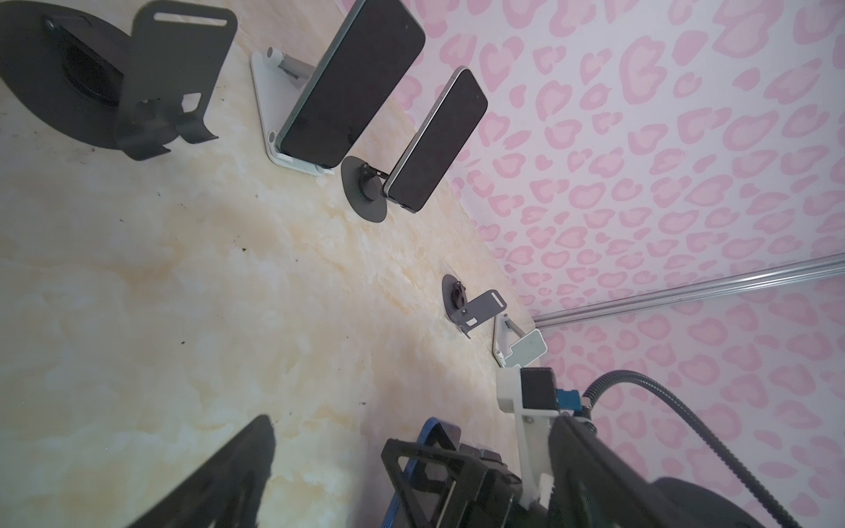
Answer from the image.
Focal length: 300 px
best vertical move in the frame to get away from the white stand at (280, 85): down
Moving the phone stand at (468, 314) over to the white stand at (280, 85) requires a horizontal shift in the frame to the left.
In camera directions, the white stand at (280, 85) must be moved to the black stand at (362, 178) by 0.069 m right, 0.067 m down and 0.080 m forward.
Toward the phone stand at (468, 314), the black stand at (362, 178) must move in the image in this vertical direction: down.
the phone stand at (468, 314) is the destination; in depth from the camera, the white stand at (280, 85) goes farther
